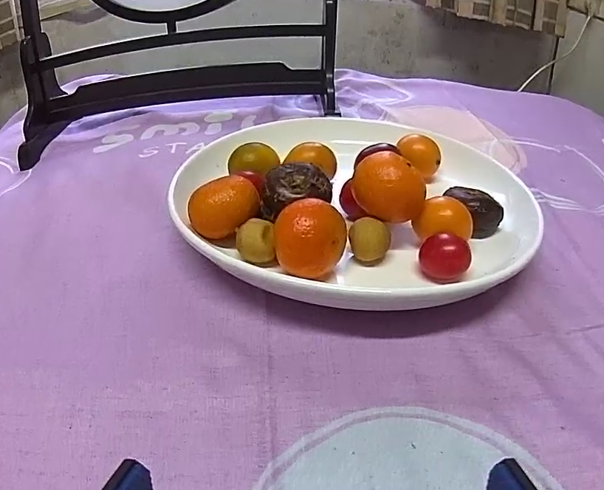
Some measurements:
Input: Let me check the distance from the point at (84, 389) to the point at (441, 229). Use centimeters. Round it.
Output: 22 cm
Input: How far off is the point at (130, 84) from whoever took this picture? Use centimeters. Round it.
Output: 49 cm
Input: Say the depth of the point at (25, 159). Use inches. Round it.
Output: 18 in
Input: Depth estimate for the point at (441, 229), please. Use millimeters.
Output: 265 mm
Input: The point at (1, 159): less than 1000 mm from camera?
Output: Yes
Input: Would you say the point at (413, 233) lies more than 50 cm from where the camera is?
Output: No
